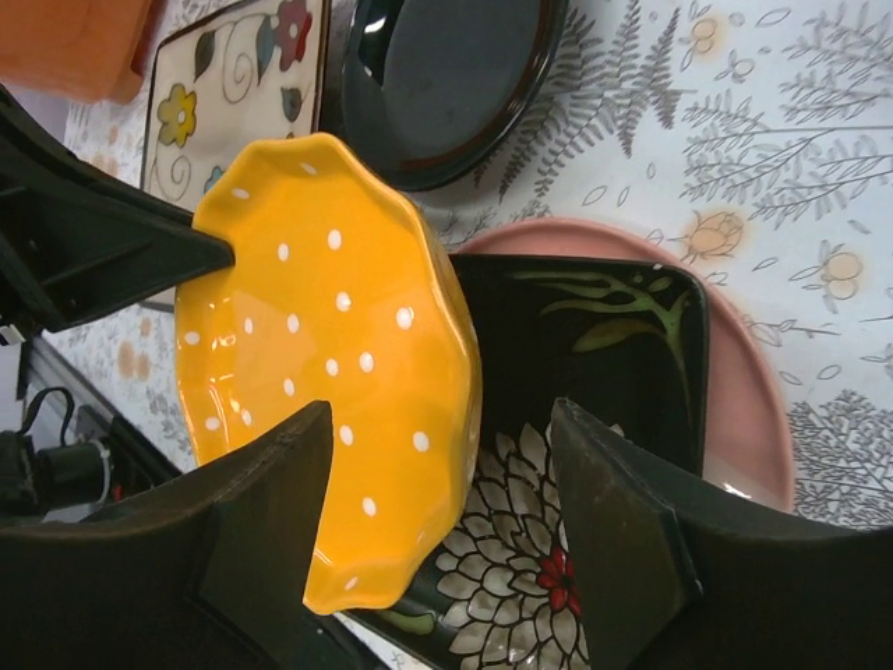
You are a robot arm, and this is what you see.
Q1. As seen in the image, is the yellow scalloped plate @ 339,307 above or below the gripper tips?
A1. above

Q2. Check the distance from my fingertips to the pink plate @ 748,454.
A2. 5.1 inches

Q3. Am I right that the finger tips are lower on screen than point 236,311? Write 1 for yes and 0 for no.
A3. 1

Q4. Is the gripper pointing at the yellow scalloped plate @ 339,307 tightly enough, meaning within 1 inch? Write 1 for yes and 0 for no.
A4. 0

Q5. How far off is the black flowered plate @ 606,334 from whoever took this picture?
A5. 8.7 inches

